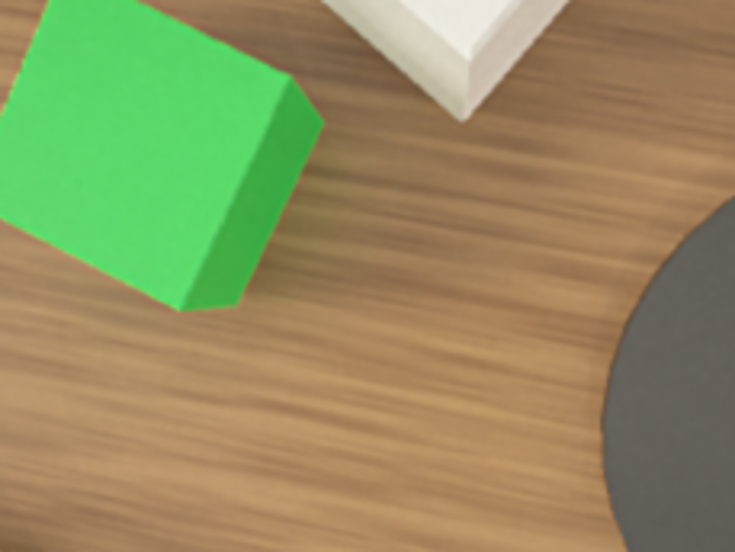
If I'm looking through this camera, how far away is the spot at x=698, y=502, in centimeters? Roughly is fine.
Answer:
15 centimeters
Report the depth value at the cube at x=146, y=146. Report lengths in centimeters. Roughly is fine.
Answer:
13 centimeters
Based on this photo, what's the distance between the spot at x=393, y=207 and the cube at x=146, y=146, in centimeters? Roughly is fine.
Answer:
5 centimeters
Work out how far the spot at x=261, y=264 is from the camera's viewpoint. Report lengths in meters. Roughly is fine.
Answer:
0.16 meters
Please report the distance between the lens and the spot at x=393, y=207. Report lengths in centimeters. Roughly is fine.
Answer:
16 centimeters
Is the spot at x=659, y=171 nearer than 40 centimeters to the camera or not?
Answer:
Yes
